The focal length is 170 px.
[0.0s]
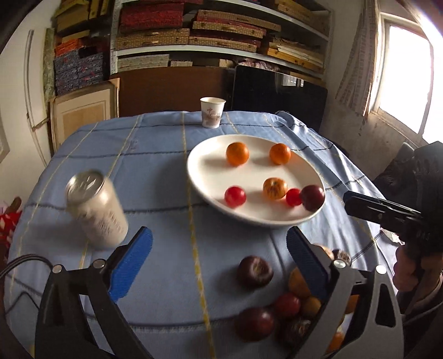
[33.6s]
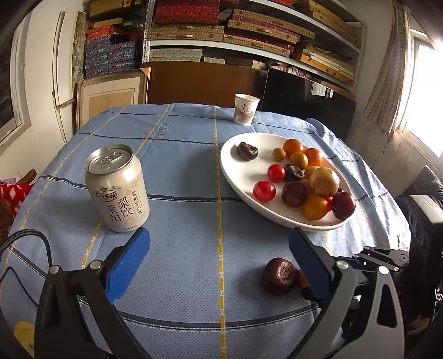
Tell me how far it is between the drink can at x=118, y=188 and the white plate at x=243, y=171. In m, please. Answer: The real-world distance between the drink can at x=118, y=188 and the white plate at x=243, y=171 is approximately 0.207 meters.
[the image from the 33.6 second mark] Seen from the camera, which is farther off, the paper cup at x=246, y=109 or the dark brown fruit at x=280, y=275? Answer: Comparing the paper cup at x=246, y=109 with the dark brown fruit at x=280, y=275, the object at greater depth is the paper cup.
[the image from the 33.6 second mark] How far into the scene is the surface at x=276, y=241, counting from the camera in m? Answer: The distance from the camera to the surface at x=276, y=241 is 0.201 meters.
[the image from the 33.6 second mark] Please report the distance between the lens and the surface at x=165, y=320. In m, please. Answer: The distance from the camera to the surface at x=165, y=320 is 0.114 meters.
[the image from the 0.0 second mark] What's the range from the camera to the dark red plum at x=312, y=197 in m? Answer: The estimated depth of the dark red plum at x=312, y=197 from the camera is 0.219 meters.
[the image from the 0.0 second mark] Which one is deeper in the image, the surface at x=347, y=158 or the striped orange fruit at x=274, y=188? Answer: Of the pair the striped orange fruit at x=274, y=188 and the surface at x=347, y=158, the one farther out is the surface at x=347, y=158.
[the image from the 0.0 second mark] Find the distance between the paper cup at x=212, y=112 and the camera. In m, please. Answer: In camera coordinates, the paper cup at x=212, y=112 has a depth of 0.458 meters.
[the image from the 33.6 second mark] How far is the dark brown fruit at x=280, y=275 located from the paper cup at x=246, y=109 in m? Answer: Taking depth into account, the dark brown fruit at x=280, y=275 and the paper cup at x=246, y=109 are 0.421 meters apart.
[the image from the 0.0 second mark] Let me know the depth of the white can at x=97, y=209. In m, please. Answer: The depth of the white can at x=97, y=209 is 0.139 meters.
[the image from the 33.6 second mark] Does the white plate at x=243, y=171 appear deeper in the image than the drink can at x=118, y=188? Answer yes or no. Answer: yes
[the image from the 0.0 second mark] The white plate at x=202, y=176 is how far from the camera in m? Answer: Looking through the camera, the white plate at x=202, y=176 is about 0.290 meters away.
